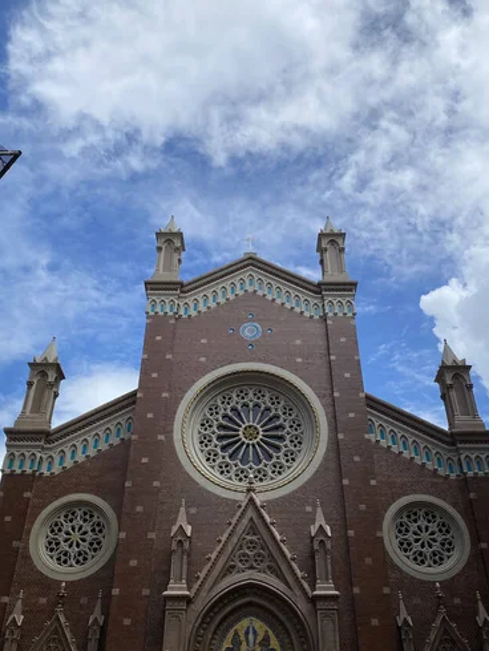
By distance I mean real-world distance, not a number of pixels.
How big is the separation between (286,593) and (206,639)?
3135 mm

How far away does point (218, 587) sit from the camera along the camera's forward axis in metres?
22.3

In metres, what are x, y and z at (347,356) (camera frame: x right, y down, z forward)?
(4.56, 1.39, 28.28)

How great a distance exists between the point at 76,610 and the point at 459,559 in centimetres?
1426

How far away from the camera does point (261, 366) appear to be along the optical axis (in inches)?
1111

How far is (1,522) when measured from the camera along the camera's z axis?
80.5ft

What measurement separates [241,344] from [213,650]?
12610mm

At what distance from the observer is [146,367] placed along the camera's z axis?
28.0 m

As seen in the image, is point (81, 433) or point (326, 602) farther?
point (81, 433)

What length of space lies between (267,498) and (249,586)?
3.47 m

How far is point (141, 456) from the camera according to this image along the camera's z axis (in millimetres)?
25465

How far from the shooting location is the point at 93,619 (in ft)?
73.2

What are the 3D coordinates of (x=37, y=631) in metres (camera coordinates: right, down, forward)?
(-7.34, 10.88, 22.55)

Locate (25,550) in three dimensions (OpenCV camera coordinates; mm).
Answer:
(-8292, 8550, 24176)

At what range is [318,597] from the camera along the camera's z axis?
21.9m

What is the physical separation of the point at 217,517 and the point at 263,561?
249cm

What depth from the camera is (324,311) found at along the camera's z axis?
29.9m

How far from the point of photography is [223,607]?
22212 mm

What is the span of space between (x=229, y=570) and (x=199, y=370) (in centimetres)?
878

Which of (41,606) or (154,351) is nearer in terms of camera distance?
(41,606)
